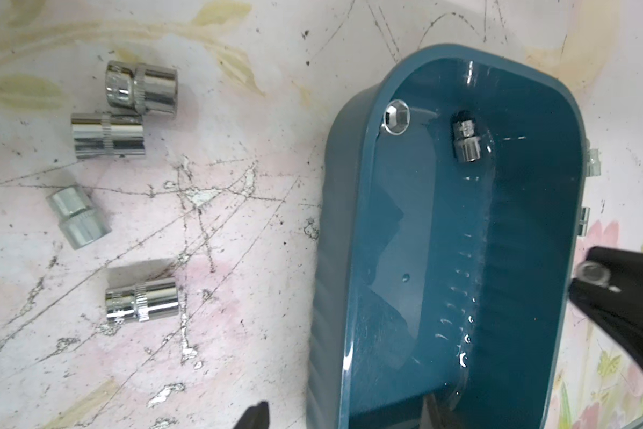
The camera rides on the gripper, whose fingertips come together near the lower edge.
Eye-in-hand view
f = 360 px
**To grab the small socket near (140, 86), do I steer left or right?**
left

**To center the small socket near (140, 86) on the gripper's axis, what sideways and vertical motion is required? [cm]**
left 8.4 centimetres / up 6.8 centimetres

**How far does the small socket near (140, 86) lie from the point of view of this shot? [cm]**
14.8 centimetres

